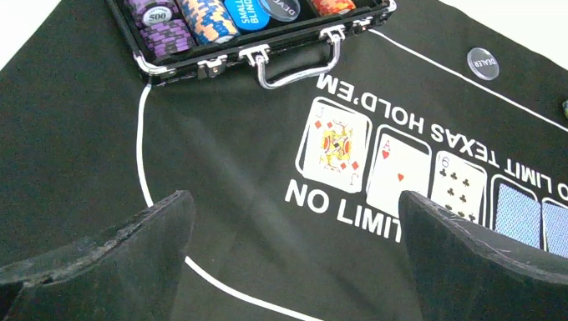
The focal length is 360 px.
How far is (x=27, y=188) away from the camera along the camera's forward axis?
27.8cm

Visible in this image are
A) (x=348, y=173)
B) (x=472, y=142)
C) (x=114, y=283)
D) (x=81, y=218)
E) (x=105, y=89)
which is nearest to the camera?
(x=114, y=283)

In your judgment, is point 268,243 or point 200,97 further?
point 200,97

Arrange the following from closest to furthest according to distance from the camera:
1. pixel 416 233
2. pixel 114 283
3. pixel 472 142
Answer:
pixel 114 283 < pixel 416 233 < pixel 472 142

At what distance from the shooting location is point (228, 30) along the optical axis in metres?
0.33

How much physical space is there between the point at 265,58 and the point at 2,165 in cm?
22.9

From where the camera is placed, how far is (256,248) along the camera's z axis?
0.31 m

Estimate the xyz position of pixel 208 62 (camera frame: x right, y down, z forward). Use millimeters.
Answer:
(-67, -88, 321)

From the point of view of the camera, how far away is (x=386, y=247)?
0.35m

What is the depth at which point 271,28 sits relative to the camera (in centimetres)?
35.5

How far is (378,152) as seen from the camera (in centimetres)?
38.4

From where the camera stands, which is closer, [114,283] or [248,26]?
[114,283]

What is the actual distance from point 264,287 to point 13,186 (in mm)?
207

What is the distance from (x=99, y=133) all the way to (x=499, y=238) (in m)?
0.30

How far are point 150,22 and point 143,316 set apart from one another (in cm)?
28.4

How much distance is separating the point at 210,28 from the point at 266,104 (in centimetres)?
8.8

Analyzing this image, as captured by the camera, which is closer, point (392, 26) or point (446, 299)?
point (446, 299)

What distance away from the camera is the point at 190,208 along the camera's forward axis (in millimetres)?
154

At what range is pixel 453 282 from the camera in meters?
0.10

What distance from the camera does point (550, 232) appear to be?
41.7 cm

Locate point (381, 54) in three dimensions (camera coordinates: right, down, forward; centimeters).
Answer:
(12.0, -13.1, 43.7)

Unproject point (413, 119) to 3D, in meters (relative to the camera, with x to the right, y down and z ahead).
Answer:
(0.153, -0.048, 0.416)

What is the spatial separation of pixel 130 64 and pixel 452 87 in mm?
379
